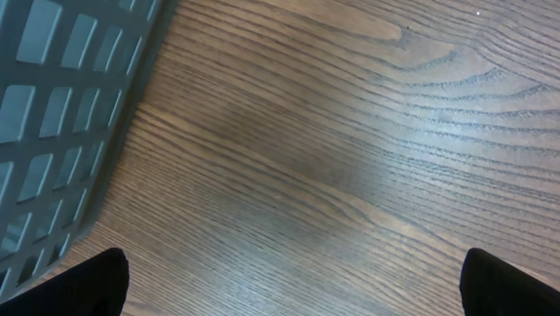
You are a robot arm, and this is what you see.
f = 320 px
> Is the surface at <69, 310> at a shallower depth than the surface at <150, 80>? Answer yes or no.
yes
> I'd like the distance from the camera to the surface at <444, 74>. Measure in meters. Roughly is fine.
0.21 m
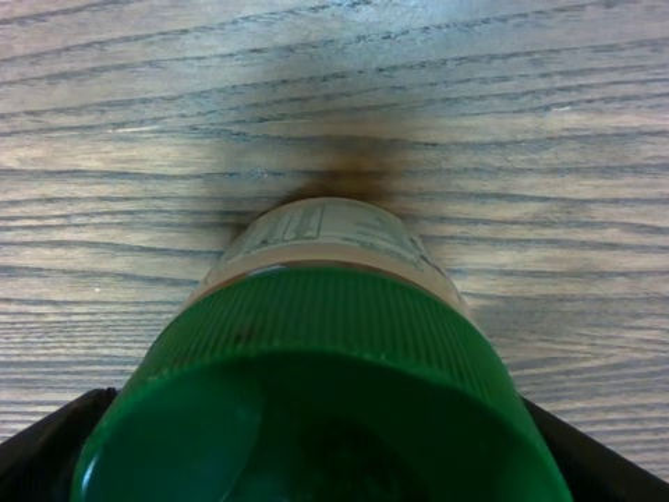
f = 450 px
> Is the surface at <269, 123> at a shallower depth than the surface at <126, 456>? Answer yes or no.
no
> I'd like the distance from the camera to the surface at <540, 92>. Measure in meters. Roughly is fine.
0.12 m
